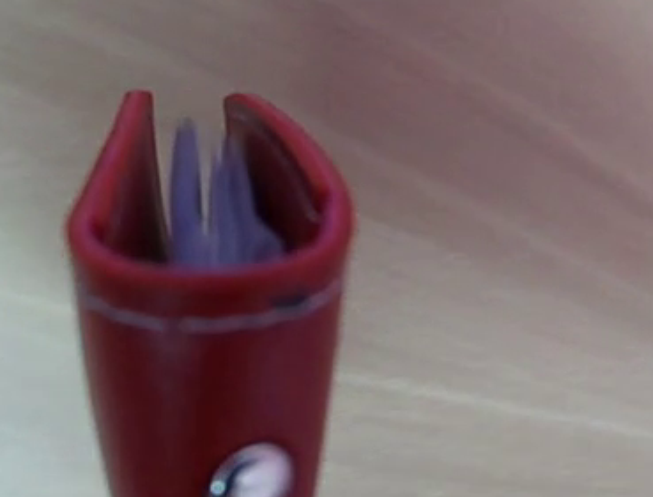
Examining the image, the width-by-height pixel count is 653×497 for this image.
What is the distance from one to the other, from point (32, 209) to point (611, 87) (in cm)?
20.5

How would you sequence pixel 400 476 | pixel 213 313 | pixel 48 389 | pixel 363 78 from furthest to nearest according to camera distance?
pixel 400 476, pixel 363 78, pixel 48 389, pixel 213 313

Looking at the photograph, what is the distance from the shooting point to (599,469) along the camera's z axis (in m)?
0.28

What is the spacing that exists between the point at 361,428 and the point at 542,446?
8.3cm

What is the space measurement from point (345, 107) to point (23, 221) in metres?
0.10

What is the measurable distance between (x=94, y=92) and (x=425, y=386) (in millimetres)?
136

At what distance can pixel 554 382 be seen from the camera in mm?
264

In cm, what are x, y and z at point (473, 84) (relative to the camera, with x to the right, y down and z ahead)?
(4.8, -5.2, 23.1)

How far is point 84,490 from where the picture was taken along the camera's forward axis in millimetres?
194

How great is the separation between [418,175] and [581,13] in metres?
0.09

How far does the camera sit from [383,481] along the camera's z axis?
0.24 metres

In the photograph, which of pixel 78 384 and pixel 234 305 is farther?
pixel 78 384

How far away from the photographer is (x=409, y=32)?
21.8 centimetres

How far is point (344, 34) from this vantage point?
0.21m

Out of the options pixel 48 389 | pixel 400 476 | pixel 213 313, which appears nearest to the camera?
pixel 213 313

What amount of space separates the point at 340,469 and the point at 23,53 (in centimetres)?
15.4

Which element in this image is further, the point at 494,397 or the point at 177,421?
the point at 494,397

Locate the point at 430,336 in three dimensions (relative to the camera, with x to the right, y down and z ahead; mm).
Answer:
(34, 28, 236)

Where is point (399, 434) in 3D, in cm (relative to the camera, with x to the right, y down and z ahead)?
(2.4, 6.0, 23.6)

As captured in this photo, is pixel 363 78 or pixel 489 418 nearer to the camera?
pixel 363 78

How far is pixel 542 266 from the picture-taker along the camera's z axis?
25.3 cm

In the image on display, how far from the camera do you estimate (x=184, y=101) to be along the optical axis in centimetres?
19.2

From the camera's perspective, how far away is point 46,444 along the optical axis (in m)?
0.19
